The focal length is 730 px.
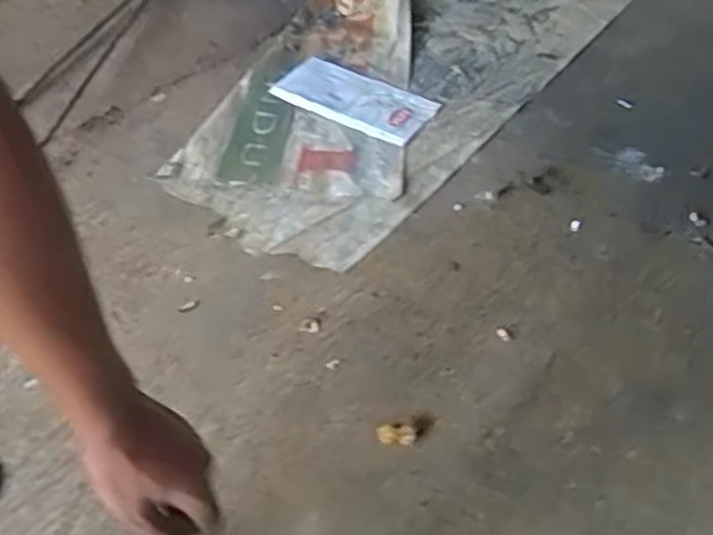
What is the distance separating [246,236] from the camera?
4.507 feet

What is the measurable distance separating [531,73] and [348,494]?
1115 millimetres

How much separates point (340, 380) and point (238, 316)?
0.720ft

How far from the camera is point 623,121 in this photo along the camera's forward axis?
1.59 m

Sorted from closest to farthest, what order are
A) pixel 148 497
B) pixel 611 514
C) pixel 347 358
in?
pixel 148 497, pixel 611 514, pixel 347 358

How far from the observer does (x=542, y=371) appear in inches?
44.94

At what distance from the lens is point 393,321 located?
123.1 cm

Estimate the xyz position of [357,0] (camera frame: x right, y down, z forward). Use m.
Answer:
(0.003, -0.696, 1.910)

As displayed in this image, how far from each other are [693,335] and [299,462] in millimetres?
668

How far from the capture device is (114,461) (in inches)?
19.26

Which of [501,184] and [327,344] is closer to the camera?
[327,344]

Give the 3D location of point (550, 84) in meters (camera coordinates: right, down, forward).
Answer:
(0.448, -0.424, 1.666)

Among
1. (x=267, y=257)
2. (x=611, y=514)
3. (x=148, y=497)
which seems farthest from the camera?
(x=267, y=257)

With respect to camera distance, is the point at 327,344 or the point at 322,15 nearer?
the point at 327,344

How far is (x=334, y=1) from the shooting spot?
1924 mm

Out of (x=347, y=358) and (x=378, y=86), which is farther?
(x=378, y=86)

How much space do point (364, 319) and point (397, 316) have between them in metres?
0.06

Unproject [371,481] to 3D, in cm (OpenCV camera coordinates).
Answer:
(2.2, 30.3, 103.3)

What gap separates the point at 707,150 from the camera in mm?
1487

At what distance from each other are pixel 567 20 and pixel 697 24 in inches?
12.99

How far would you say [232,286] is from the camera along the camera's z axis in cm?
129.6

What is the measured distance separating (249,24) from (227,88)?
0.800 feet

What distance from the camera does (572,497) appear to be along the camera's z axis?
1013mm
